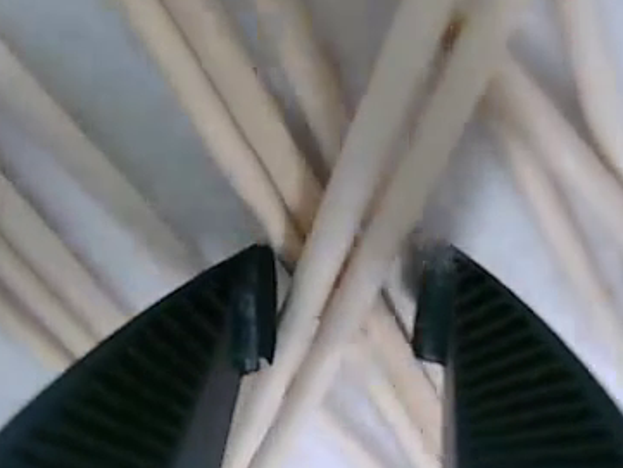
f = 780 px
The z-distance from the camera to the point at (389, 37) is 10.7 cm.
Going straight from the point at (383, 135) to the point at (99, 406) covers 5.4 cm.
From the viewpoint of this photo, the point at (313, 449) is 16.7 cm away.
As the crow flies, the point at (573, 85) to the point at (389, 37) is 2.8 cm.
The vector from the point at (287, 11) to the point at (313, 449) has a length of 9.7 cm.
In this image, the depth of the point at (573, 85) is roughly 11.2 cm.
